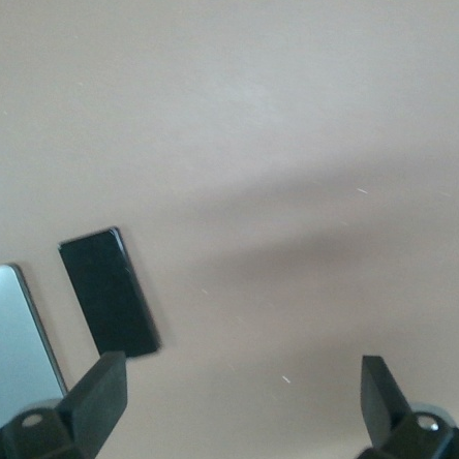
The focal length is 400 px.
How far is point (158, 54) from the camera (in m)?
0.424
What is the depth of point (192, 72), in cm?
42.7
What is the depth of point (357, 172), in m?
0.444
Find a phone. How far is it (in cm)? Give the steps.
Location: (98, 266)
Edges: (86, 235), (133, 356)
Size in the image = √((133 - 86)² + (356 - 235)²) = 130 px
Physical size ≈ 15.6 cm
Distance = focal length · physical size / size in the image = 400 · 15.6 / 130 = 48.0 cm
